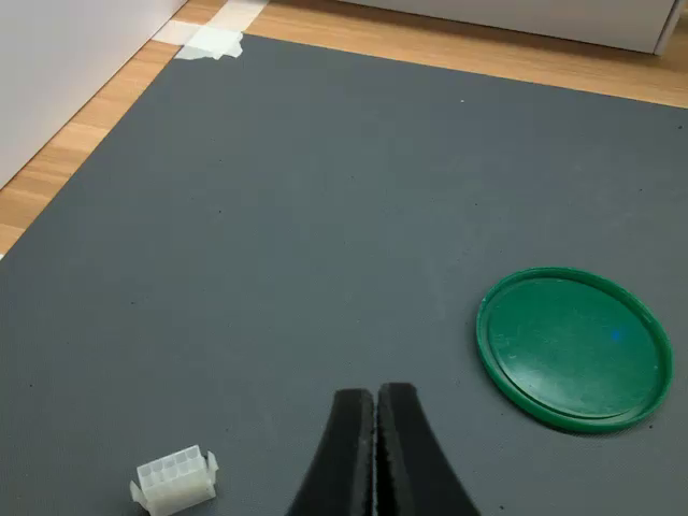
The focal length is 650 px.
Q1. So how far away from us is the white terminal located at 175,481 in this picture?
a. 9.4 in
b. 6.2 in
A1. a.

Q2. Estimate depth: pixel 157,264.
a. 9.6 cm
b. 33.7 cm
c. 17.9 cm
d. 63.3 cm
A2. b.

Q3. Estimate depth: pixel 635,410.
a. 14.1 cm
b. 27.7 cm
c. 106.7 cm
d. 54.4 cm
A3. b.

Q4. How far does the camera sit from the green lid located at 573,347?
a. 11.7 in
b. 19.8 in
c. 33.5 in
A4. a.

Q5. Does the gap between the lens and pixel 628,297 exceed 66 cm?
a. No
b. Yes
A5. a.

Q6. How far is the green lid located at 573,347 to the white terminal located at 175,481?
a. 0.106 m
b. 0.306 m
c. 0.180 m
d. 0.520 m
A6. c.

